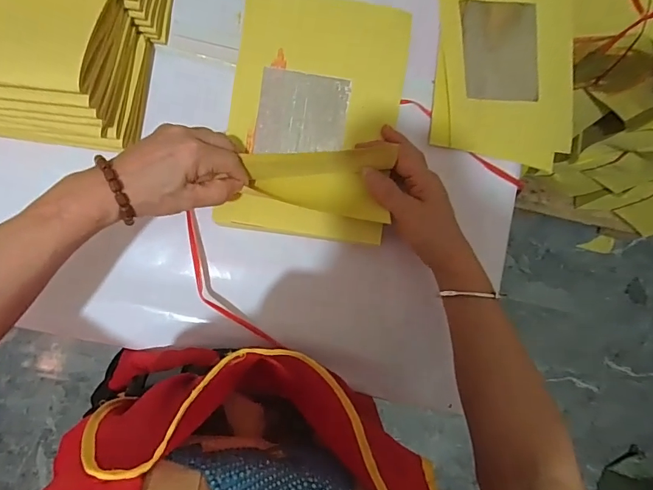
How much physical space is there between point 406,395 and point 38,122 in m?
0.435

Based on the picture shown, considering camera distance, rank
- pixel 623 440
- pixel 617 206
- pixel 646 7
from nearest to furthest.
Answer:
pixel 646 7 < pixel 617 206 < pixel 623 440

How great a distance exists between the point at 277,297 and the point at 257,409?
181 mm

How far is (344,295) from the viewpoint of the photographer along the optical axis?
471 millimetres

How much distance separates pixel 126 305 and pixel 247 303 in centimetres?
12.0

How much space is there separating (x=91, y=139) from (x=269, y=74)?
0.568 feet

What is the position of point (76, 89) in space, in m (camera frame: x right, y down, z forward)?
(-0.194, -0.121, 0.326)

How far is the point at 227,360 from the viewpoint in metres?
0.226

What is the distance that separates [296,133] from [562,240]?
4.306ft

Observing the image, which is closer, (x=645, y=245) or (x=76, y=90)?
(x=76, y=90)

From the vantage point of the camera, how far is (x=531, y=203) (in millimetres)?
1360

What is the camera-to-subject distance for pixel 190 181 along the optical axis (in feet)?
1.072

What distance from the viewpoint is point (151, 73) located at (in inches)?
17.52

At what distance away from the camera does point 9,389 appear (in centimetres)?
121.3

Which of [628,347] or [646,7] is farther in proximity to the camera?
[628,347]

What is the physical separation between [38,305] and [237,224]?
202 millimetres

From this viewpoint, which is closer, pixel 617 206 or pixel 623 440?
pixel 617 206

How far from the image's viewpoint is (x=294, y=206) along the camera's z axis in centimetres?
41.6

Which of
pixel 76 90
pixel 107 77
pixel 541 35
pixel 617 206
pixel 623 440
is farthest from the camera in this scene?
pixel 623 440

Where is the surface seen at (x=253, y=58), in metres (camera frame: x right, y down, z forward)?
(-0.069, -0.174, 0.408)

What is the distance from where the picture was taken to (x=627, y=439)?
4.867 feet

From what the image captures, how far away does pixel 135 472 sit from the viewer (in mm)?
188

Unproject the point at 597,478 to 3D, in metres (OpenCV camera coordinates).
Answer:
(0.849, 0.736, 1.457)
